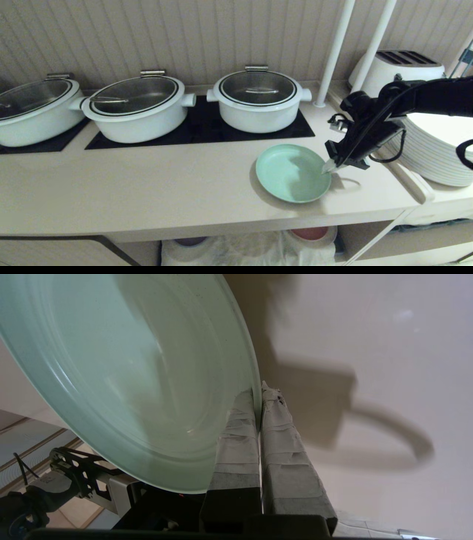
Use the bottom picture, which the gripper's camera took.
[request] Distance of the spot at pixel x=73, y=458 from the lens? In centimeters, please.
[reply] 59.5 cm
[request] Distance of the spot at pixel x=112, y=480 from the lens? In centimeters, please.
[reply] 54.3 cm
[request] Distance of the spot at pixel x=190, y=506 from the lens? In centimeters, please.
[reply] 50.2 cm
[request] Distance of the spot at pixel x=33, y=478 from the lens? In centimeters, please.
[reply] 64.4 cm
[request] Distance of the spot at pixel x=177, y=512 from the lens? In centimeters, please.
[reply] 49.1 cm
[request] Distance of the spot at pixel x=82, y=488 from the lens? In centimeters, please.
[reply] 60.8 cm
